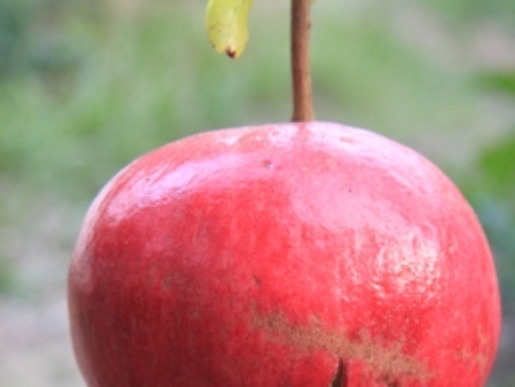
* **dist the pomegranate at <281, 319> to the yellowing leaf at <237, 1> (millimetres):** 79
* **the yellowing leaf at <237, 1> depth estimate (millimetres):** 352
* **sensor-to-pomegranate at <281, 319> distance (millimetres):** 316
